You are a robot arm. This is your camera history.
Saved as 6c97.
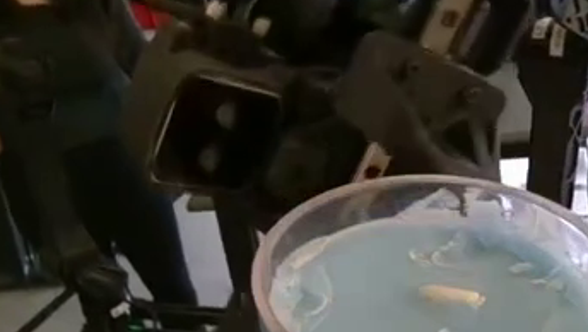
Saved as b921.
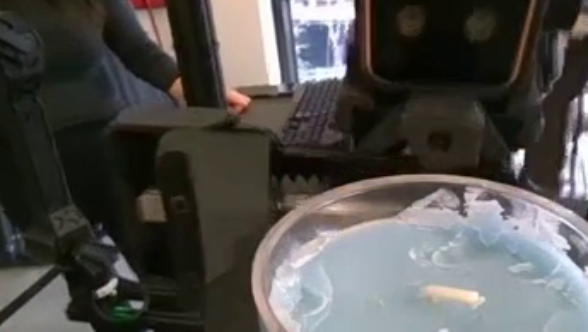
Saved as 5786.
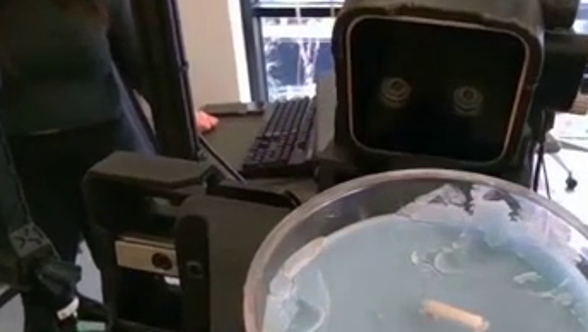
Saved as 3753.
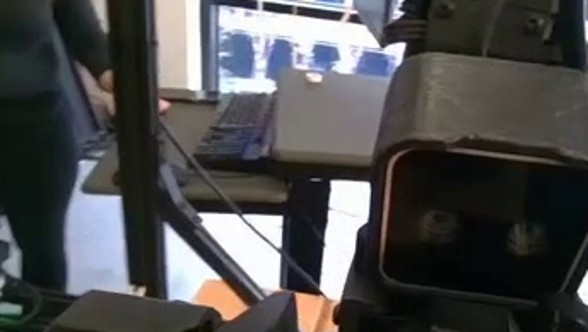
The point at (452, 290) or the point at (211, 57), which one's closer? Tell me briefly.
Should be the point at (452, 290).
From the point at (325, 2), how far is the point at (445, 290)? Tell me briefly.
The distance is about 339.3 centimetres.
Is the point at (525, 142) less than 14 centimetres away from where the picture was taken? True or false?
True
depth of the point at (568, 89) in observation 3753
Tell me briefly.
That's 11.1 centimetres.
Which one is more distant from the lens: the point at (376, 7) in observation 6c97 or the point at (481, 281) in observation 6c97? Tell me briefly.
I'd go with the point at (376, 7) in observation 6c97.
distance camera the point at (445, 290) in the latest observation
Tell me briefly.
The point at (445, 290) in the latest observation sits about 12.5 centimetres away.
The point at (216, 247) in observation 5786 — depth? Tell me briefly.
Roughly 14.6 centimetres from the viewpoint.
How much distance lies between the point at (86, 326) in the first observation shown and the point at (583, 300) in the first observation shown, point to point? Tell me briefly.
Estimated: 86.9 centimetres.
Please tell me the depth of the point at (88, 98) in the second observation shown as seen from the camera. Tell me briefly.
About 124.5 centimetres.
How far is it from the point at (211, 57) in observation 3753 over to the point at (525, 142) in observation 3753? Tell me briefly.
Roughly 358.6 centimetres in a straight line.
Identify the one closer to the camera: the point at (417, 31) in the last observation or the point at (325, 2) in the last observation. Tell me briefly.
The point at (417, 31) in the last observation.
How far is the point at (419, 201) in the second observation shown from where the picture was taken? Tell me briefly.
Looks like 9.3 centimetres.
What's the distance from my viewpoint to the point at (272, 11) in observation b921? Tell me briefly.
Looks like 351.2 centimetres.
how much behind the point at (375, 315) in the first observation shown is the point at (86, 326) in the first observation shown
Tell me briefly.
Roughly 76.4 centimetres.
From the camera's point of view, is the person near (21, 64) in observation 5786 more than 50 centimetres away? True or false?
True
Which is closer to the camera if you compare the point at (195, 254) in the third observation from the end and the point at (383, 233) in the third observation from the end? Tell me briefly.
The point at (383, 233) in the third observation from the end is closest.
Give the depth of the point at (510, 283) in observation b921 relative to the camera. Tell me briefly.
That's 7.7 centimetres.
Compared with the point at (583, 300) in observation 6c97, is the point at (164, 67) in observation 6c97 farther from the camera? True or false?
True
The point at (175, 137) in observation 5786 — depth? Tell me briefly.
Somewhere near 61.4 centimetres.
